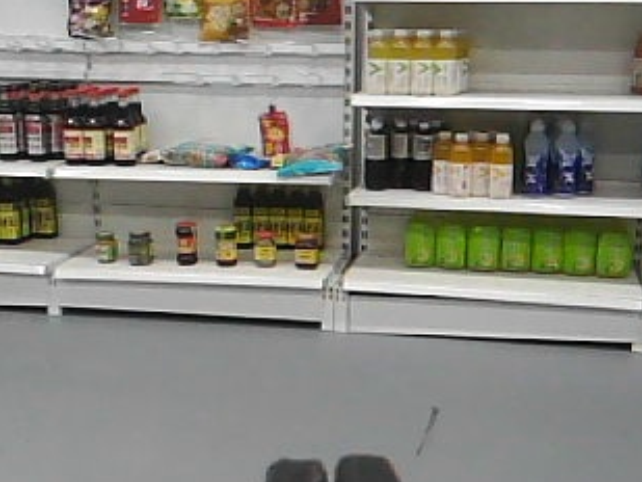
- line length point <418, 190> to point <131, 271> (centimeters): 88.7
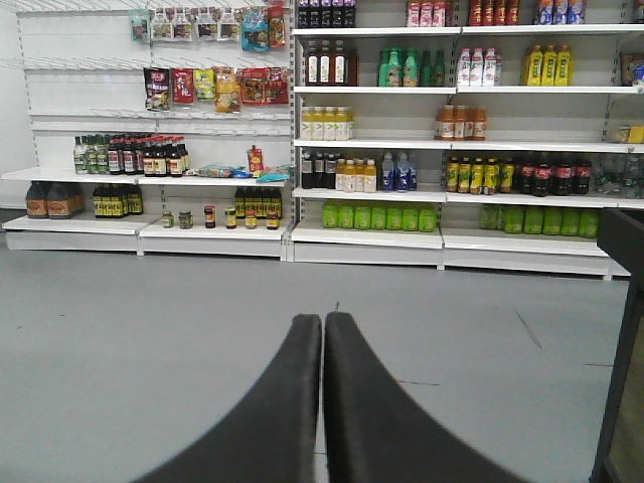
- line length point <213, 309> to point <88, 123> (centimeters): 174.0
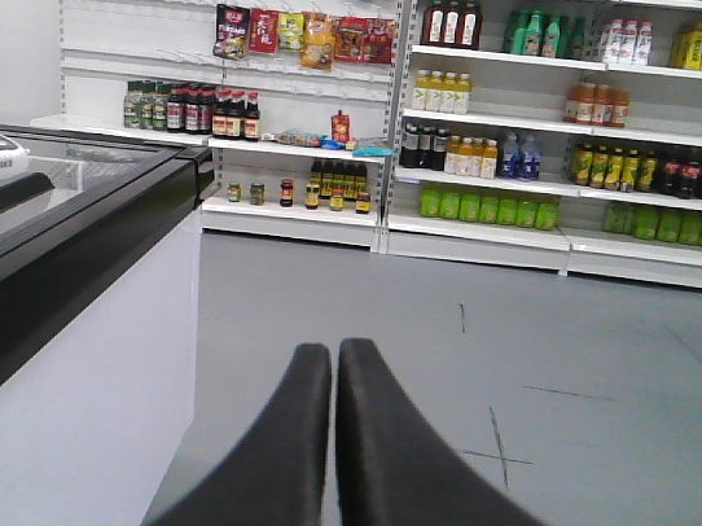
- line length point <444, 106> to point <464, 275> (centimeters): 79.3
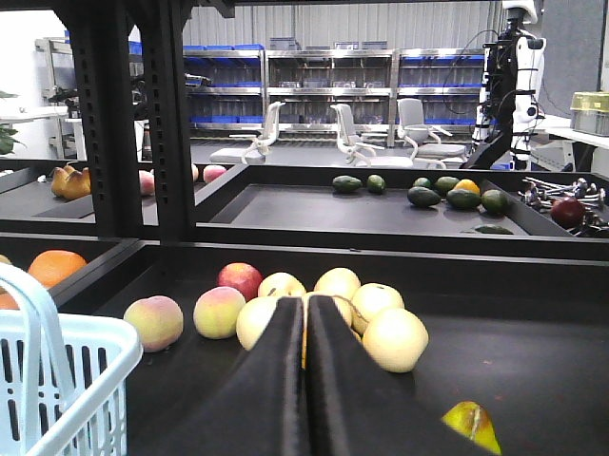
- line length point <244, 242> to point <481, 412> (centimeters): 62.5
